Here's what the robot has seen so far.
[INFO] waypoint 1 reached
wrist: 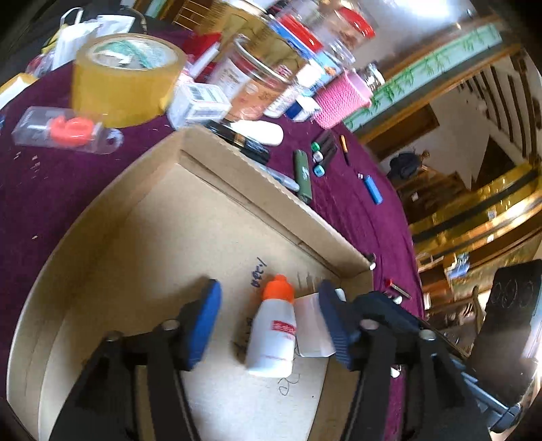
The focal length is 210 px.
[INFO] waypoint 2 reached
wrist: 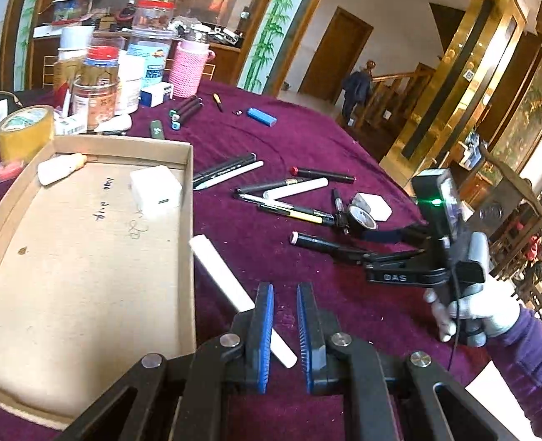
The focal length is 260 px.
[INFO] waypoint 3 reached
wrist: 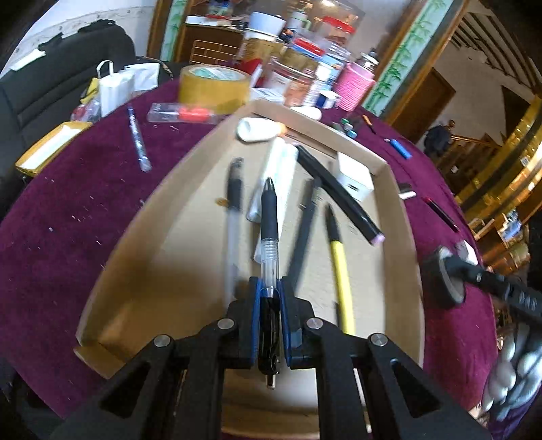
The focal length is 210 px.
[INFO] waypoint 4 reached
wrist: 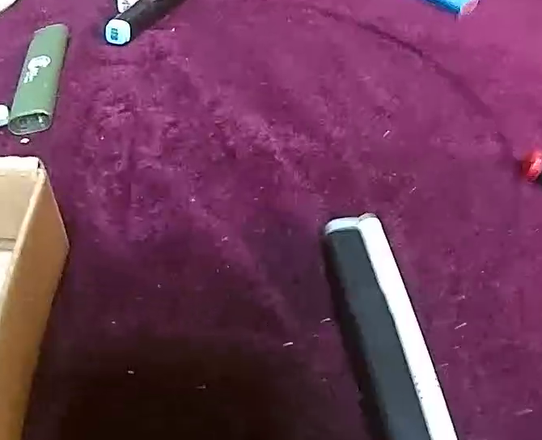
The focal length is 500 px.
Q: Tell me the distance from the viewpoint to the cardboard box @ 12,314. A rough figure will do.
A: 4 in
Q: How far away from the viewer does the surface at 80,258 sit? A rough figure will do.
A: 6 in
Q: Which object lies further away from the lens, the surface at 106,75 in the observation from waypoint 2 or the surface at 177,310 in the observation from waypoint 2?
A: the surface at 106,75 in the observation from waypoint 2
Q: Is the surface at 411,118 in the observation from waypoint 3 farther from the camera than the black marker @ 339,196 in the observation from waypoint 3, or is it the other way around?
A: the surface at 411,118 in the observation from waypoint 3
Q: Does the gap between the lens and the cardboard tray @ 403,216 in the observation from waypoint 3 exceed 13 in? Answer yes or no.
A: no
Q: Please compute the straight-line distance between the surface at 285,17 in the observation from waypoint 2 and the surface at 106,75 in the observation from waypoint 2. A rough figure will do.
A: 51 in
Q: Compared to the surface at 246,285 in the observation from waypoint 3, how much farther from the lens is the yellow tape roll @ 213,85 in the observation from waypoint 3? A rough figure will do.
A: 3 in
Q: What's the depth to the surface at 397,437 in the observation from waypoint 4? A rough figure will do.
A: 5 in
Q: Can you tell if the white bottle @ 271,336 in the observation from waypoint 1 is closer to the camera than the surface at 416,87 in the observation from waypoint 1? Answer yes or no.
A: yes
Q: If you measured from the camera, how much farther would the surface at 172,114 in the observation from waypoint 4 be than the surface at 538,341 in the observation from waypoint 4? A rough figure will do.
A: 2 in
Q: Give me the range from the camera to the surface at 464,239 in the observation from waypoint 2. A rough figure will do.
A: 8 in
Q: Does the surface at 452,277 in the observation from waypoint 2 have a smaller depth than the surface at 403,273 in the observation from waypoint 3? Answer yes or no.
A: no
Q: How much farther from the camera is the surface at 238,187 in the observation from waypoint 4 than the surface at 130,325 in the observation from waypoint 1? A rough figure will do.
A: 4 in
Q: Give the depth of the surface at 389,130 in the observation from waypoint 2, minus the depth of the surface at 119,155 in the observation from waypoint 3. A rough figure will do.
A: 118 in
